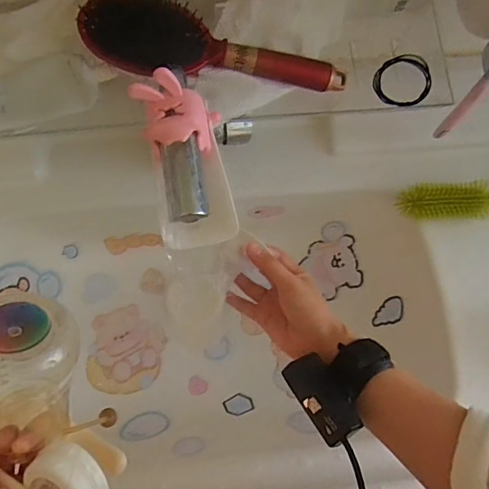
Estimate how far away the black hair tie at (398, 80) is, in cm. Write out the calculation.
Endpoints: (371, 82), (432, 82)
Real size ≈ 6.0 cm
Size in the image = 432 − 371 = 61 px
Focal length ≈ 450 px
Distance from the camera = focal length × real size / size in the image = 450 × 6.0 / 61 = 44.3 cm
